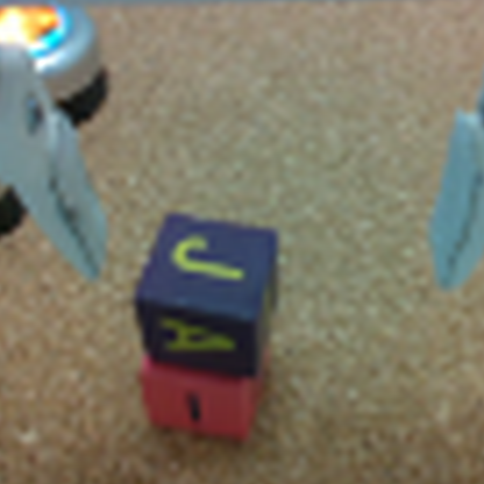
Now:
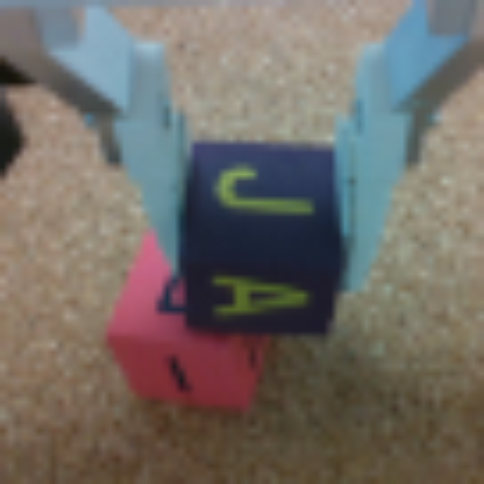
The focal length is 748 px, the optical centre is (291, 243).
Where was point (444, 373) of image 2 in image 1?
[407, 414]
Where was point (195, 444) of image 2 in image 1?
[203, 466]
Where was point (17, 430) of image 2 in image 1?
[47, 449]
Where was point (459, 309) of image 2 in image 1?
[419, 362]
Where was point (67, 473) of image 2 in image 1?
out of view
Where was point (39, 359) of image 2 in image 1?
[63, 388]
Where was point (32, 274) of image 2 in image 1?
[53, 312]
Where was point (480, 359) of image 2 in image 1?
[435, 404]
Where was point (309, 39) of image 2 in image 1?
[294, 117]
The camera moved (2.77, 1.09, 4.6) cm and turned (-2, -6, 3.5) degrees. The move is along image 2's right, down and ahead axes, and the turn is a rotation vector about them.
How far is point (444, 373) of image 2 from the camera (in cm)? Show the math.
Match in image 1: (407, 414)
Lens distortion: small
Without the rotation = (407, 414) rotated by (2, 6, -3.5) degrees = (497, 380)
Disparity in x = 497 - 444 = 53 px
Pixels from centre = 497 - 291 = 206 px
Depth = (focal length * move right - pixels from centre * move ahead) / disparity = (748 * 2.77 - 206 * 4.6) / 53 = (2071.96 - 947.6) / 53 = 1124.36 / 53 = 21.2 cm
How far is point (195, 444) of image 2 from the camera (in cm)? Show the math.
Match in image 1: (203, 466)
Lens distortion: small
Without the rotation = (203, 466) rotated by (2, 6, -3.5) degrees = (295, 439)
Disparity in x = 295 - 195 = 100 px
Pixels from centre = 295 - 291 = 4 px
Depth = (focal length * move right - pixels from centre * move ahead) / disparity = (748 * 2.77 - 4 * 4.6) / 100 = (2071.96 - 18.4) / 100 = 2053.56 / 100 = 20.5 cm
